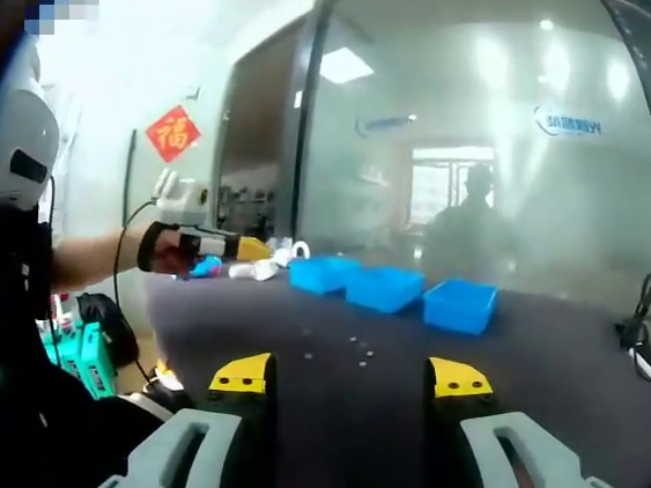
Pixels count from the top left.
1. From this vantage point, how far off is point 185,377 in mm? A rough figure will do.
I'd estimate 209 mm.
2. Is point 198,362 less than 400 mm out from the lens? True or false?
true
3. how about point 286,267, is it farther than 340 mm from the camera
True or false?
true
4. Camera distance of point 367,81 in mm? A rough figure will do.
Its depth is about 825 mm.
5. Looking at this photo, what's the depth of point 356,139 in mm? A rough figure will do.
The depth is 881 mm.
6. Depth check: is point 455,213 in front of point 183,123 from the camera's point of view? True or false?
true
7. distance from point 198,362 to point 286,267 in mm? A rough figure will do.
About 550 mm, straight-line.
